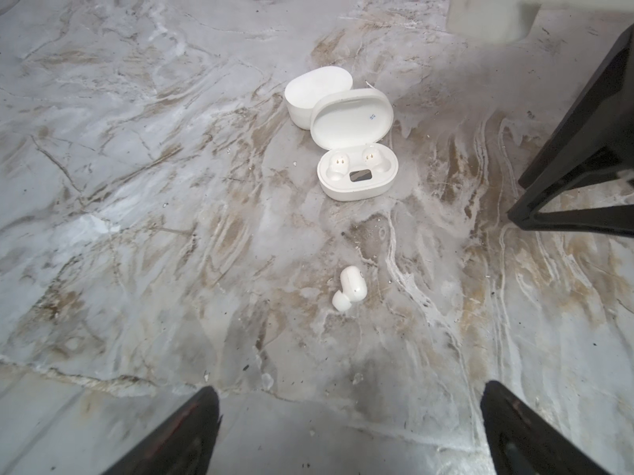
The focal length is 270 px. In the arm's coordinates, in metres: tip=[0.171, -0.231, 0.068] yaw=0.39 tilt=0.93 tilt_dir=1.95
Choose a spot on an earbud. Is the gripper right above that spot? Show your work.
Earbud: at (352, 278)
Spot straight below the gripper: (345, 400)
Error right in the picture ~ 0.005 m
Error up in the picture ~ 0.063 m
Picture right, in the arm's axes = (cos(yaw), sin(yaw)) = (cos(0.39), sin(0.39)) = (0.925, 0.380)
Picture up, in the arm's axes = (-sin(yaw), cos(yaw)) = (-0.380, 0.925)
Move = error right * picture right + error up * picture up = 0.005 * (0.925, 0.380) + 0.063 * (-0.380, 0.925) = (-0.019, 0.060) m
New position = tip + move = (0.171, -0.231) + (-0.019, 0.060) = (0.152, -0.171) m
Distance to move = sqrt((-0.019)**2 + 0.060**2) = 0.063 m
Lined up (within 0.02 m)? 0.063 >= 0.02, so no
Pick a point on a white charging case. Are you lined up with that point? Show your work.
White charging case: at (352, 116)
Spot straight below the gripper: (345, 400)
Error right in the picture ~ 0.006 m
Error up in the picture ~ 0.168 m
Picture right, in the arm's axes = (cos(yaw), sin(yaw)) = (cos(0.39), sin(0.39)) = (0.925, 0.380)
Picture up, in the arm's axes = (-sin(yaw), cos(yaw)) = (-0.380, 0.925)
Move = error right * picture right + error up * picture up = 0.006 * (0.925, 0.380) + 0.168 * (-0.380, 0.925) = (-0.058, 0.158) m
New position = tip + move = (0.171, -0.231) + (-0.058, 0.158) = (0.113, -0.073) m
Distance to move = sqrt((-0.058)**2 + 0.158**2) = 0.168 m
Lined up (within 0.02 m)? 0.168 >= 0.02, so no
